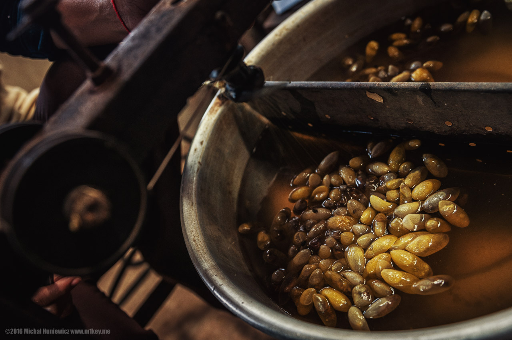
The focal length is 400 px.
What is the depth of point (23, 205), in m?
0.252
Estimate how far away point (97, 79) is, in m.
0.294
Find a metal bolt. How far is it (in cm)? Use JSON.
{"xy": [86, 208], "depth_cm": 26.6}
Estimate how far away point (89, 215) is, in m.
0.266
